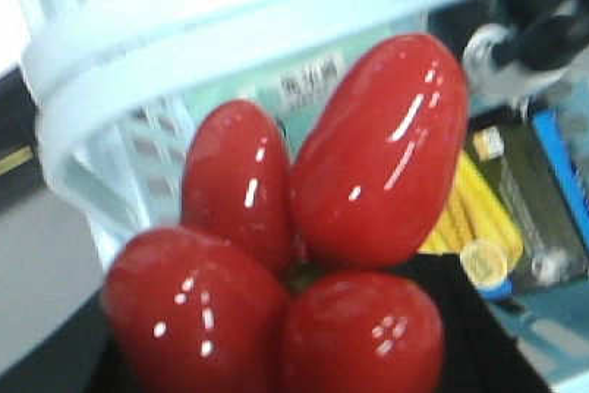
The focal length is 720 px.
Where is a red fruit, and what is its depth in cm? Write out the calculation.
Pixel: (194, 310)
Endpoints: (141, 384), (287, 309)
Apparent span = √((287 - 141)² + (384 - 309)²) = 164 px
Real span ≈ 1.8 cm
Distance = focal length × real span / apparent span = 720 × 1.8 / 164 = 7.9 cm
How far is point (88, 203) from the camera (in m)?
0.23
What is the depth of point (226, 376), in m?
0.08
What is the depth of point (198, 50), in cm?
17.4
